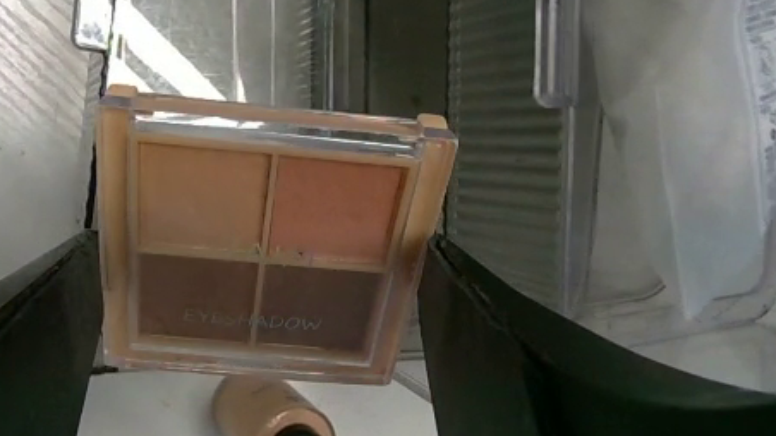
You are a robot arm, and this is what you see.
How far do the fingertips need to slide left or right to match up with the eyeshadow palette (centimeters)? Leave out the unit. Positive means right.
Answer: 0.1
